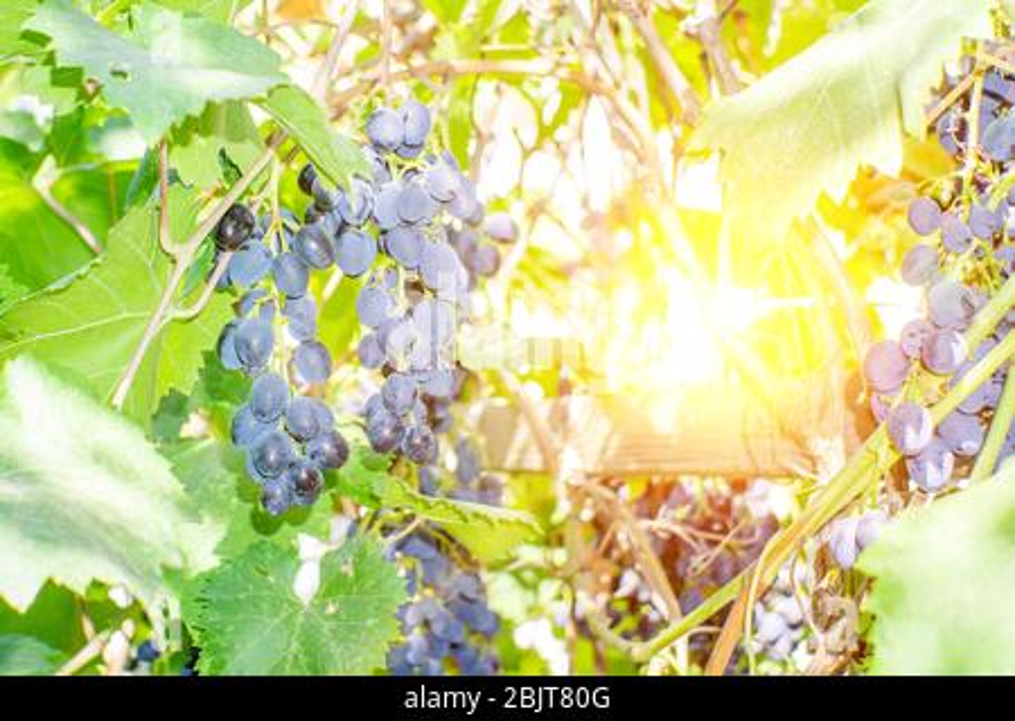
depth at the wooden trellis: 1.38 meters
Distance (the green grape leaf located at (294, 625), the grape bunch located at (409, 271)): 0.21 meters
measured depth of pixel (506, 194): 1.62 meters
